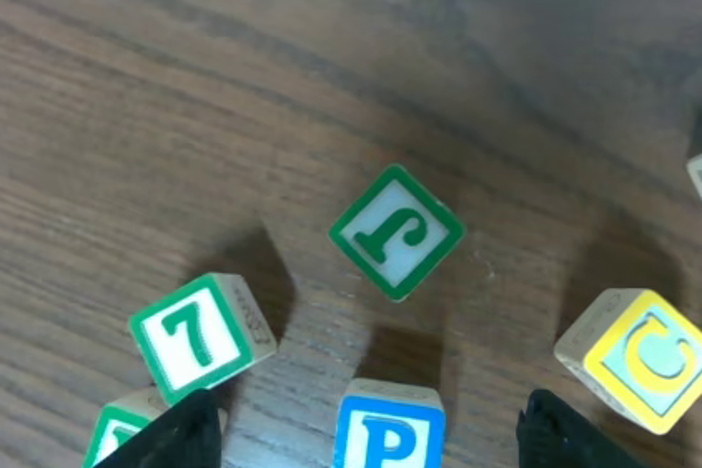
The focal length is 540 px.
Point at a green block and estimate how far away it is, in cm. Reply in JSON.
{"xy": [396, 232], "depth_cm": 15.7}
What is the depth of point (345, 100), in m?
0.19
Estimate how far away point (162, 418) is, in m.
0.08
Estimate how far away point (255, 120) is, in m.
0.20
